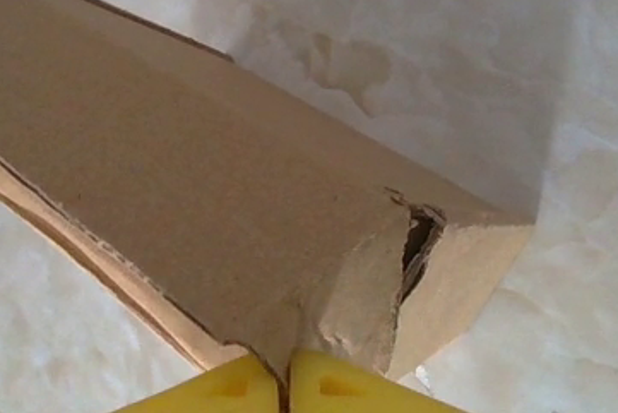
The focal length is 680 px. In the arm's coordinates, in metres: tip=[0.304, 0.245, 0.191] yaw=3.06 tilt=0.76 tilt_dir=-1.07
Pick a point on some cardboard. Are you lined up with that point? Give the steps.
Cardboard: pixel (243, 220)
Spot straight below the gripper: (507, 296)
Error right in the image ≈ -0.005 m
Error up in the image ≈ 0.023 m
Image right, in the arm's axes = (cos(yaw), sin(yaw)) = (cos(3.06), sin(3.06)) = (-0.997, 0.082)
Image up, in the arm's axes = (-sin(yaw), cos(yaw)) = (-0.082, -0.997)
Move = error right × image right + error up × image up = -0.005 × (-0.997, 0.082) + 0.023 × (-0.082, -0.997) = (0.003, -0.023) m
Goal = tip + move = (0.304, 0.245) + (0.003, -0.023) = (0.307, 0.222) m
Distance to move = √(0.003² + (-0.023)²) = 0.023 m
Lined up (within 0.02 m)? 0.023 ≥ 0.02, so no
